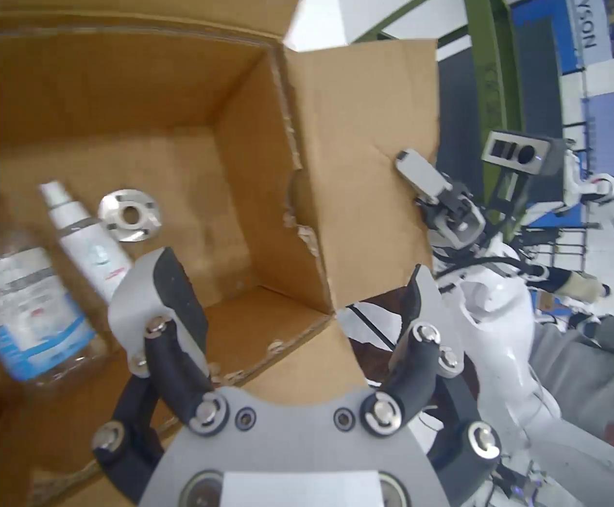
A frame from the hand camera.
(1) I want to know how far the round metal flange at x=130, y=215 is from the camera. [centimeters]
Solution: around 20.9 cm
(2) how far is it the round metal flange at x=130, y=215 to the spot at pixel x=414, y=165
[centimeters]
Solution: around 26.7 cm
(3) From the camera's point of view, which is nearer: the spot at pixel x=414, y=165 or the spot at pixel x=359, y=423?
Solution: the spot at pixel x=359, y=423
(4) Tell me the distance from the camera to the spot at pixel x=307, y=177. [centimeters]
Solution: around 18.5 cm
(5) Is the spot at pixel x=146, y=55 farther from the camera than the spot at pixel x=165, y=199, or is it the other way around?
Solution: the spot at pixel x=165, y=199
